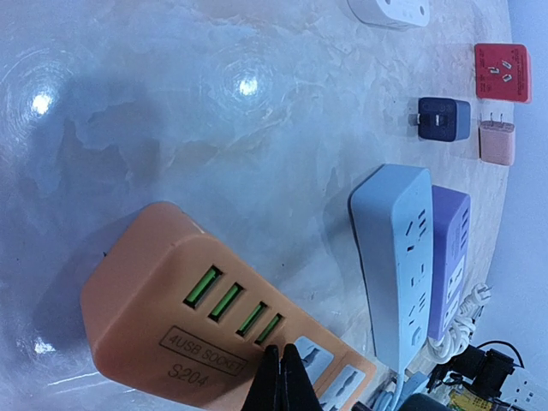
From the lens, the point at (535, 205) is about 47.3 cm away.
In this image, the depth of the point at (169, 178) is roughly 9.3 cm.
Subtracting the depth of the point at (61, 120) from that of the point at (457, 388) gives 62.2 cm.
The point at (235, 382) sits 8.7 cm from the camera.
